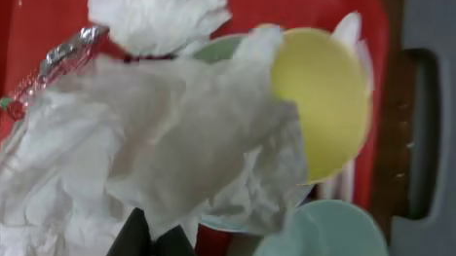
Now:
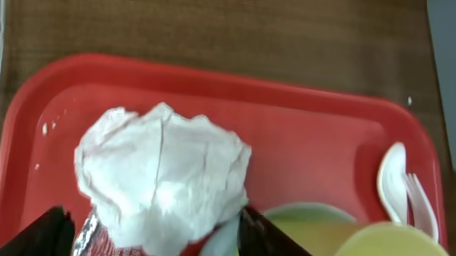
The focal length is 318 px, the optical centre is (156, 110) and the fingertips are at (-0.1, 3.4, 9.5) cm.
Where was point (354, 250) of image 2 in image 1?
[286, 52]
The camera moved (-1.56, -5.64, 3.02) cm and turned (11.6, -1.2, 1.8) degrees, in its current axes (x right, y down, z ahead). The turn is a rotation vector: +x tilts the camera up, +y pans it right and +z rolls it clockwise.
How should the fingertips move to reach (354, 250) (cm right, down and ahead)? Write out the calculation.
Same point in image 1: (286, 52)
Lens distortion: small
With the camera's turn undone = (286, 52) rotated by (-11.6, 1.2, -1.8) degrees = (291, 113)
Disparity in y = 113 - 250 = -137 px
Pixels from centre = 113 - 110 = 3 px
Depth = (focal length · move down - pixels from centre · move ahead) / disparity = (318 · (-5.64) - 3 · 3.02) / (-137) = (-1793.52 - 9.06) / (-137) = -1802.58 / (-137) = 13.2 cm
Right of the camera ≈ 8.4 cm
Down from the camera ≈ 5.9 cm
From the fingertips = (right, down, depth) - fingertips = (8.4, 5.9, 13.2) - (-0.1, 3.4, 9.5) = (8.5, 2.5, 3.7) cm
Is that point where the fingertips would close? no
